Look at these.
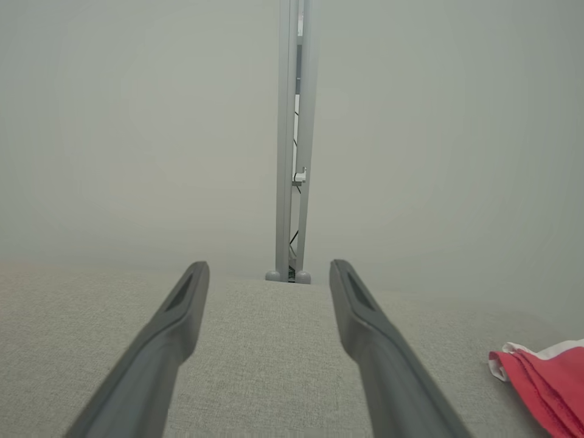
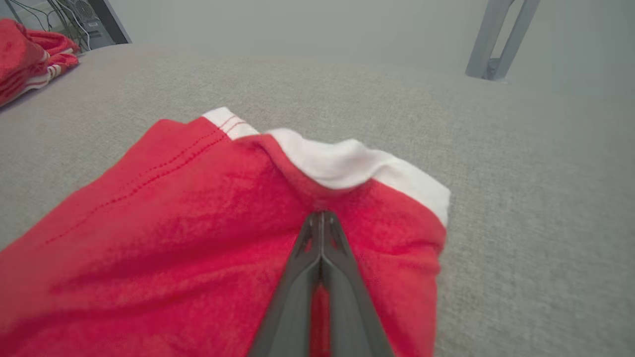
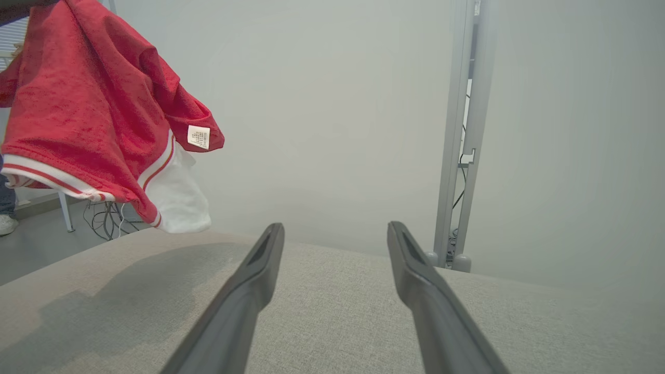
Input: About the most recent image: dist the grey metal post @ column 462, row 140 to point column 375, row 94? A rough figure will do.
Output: 9 inches
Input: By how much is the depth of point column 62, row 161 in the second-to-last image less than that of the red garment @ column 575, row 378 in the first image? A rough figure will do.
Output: 3 inches
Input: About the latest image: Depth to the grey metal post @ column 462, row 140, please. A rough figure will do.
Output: 22 inches
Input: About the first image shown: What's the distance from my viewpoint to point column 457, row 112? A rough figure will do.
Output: 25 inches
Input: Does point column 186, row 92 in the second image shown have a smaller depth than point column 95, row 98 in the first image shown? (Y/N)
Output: Y
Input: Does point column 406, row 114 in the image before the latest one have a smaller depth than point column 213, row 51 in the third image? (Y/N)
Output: Y
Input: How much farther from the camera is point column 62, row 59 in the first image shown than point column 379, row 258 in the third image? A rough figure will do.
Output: 8 inches
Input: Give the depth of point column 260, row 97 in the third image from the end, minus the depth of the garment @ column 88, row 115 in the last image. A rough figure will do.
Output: 17 inches
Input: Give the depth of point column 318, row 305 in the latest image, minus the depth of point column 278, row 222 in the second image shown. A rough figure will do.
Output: 8 inches
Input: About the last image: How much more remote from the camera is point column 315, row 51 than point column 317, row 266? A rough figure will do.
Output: 8 inches
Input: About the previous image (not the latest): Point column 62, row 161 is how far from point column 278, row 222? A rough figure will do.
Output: 7 inches
